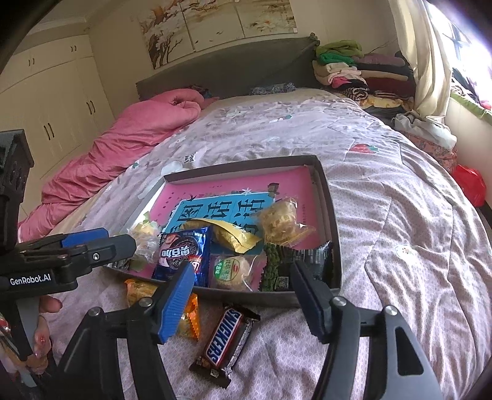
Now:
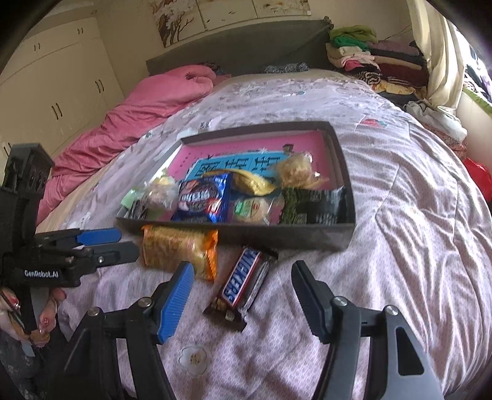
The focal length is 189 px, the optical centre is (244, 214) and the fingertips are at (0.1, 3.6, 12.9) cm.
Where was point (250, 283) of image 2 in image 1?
[232, 345]
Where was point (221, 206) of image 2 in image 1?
[202, 264]
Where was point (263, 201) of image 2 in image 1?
[244, 260]
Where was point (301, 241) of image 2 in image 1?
[283, 303]
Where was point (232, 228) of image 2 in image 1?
[212, 292]
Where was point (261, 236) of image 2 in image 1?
[242, 299]
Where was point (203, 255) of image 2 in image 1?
[185, 317]
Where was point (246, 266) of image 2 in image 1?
[228, 328]
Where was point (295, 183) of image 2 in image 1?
[278, 237]
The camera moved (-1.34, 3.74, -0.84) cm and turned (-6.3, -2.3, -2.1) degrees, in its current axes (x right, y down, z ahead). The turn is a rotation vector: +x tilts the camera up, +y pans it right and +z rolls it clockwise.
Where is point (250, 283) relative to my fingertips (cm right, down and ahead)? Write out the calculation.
In image 1: (232, 345)
Lens distortion: too large to triangulate
Estimated depth ≈ 15.4 cm
Right of the camera ≈ 0.5 cm
Down from the camera ≈ 5.8 cm
Offset = (right, down, depth) - fingertips = (0.5, 5.8, 15.4) - (0.1, 3.6, 12.9) = (0.4, 2.2, 2.5) cm
Between the fingers? no
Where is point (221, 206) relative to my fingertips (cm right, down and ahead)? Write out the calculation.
In image 1: (202, 264)
Lens distortion: small
Without the rotation = (202, 264) rotated by (6.3, 2.3, 2.1) degrees = (209, 241)
Shift in y = 241 - 206 = 35 px
Pixels from centre = 241 - 214 = 27 px
Depth = (focal length * move down - pixels from centre * move ahead) / shift = (189 * 3.74 - 27 * (-0.84)) / 35 = (706.86 - (-22.68)) / 35 = 729.54 / 35 = 20.8 cm
Right of the camera = (x - centre x) * depth / focal length = (221 - 244) * 20.8 / 189 = -2.5 cm
Down from the camera = (y - centre y) * depth / focal length = (206 - 214) * 20.8 / 189 = -0.9 cm
Offset = (right, down, depth) - fingertips = (-2.5, -0.9, 20.8) - (0.1, 3.6, 12.9) = (-2.6, -4.5, 7.9) cm
Between the fingers? no
